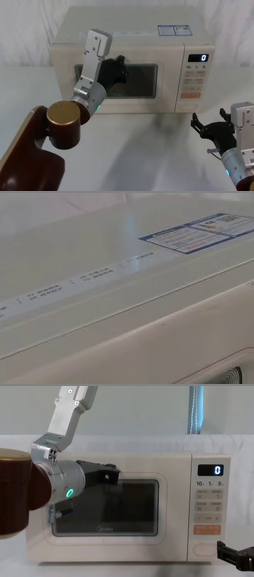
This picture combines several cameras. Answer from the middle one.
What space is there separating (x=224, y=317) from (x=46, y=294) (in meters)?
0.107

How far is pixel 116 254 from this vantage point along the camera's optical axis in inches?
11.26

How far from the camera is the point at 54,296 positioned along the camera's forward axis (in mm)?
224

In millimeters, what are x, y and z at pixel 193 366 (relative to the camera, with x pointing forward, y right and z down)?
(202, 35, 42)

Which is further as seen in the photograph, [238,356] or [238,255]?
[238,255]

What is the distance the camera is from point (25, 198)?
0.484 metres

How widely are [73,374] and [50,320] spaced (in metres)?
0.037

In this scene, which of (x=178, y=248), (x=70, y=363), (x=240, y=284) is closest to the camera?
(x=70, y=363)

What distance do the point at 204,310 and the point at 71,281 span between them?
0.307ft

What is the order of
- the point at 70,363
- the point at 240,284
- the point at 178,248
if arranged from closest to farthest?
the point at 70,363 → the point at 240,284 → the point at 178,248

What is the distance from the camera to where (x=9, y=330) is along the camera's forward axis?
190mm

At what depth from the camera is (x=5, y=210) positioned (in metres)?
0.474

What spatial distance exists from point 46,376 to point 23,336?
0.029 meters

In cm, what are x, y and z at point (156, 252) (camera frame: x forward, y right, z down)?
(27.7, 2.2, -2.8)

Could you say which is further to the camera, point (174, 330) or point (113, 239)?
point (113, 239)

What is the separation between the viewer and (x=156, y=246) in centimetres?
29.1

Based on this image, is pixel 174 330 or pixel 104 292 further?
pixel 104 292

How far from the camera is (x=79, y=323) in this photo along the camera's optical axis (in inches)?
7.44

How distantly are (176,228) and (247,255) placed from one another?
0.098 metres

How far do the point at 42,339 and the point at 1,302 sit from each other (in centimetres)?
6.3

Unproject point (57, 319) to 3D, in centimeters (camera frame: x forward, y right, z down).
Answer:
(19.6, -3.8, 1.7)

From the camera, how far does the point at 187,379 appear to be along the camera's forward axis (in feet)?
0.666

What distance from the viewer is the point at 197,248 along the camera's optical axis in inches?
10.73
